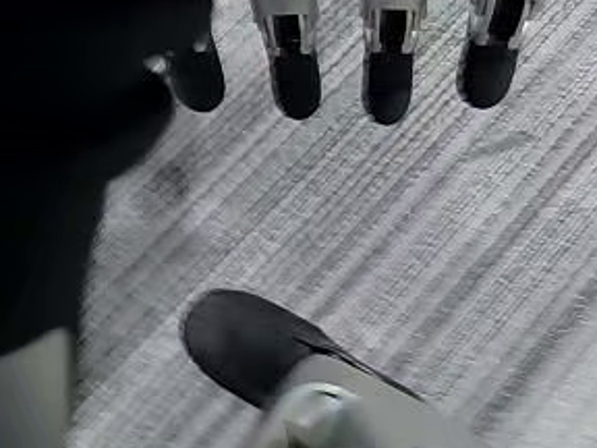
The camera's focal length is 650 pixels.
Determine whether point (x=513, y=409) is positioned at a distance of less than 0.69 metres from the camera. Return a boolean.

True

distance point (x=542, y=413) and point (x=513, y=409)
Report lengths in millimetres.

19 millimetres.

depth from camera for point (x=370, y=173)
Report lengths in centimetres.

47.5 centimetres.

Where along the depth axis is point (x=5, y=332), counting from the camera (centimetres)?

6.5 centimetres.

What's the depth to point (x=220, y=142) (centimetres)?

48.5 centimetres.

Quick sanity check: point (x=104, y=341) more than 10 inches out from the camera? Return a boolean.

True

